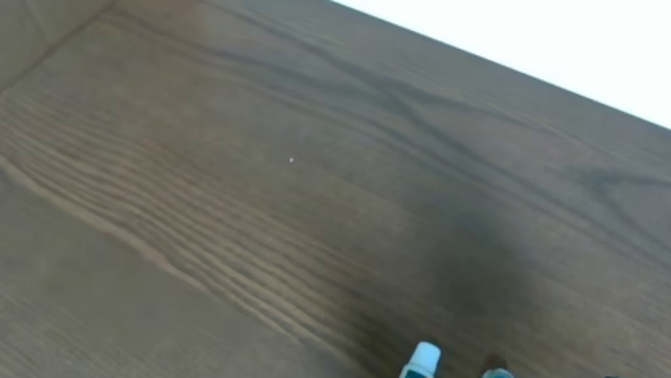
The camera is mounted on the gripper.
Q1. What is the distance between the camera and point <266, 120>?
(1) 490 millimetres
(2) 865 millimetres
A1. 1

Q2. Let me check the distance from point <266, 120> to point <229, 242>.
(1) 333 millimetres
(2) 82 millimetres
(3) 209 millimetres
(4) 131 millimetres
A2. 4

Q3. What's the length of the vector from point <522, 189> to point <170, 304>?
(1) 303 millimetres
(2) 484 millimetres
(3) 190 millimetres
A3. 1

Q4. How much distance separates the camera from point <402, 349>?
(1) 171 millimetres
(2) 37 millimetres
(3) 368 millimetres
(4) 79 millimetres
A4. 3

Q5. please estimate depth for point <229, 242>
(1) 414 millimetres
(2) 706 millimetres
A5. 1

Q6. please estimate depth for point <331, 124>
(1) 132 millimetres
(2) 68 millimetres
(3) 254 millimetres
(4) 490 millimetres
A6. 4

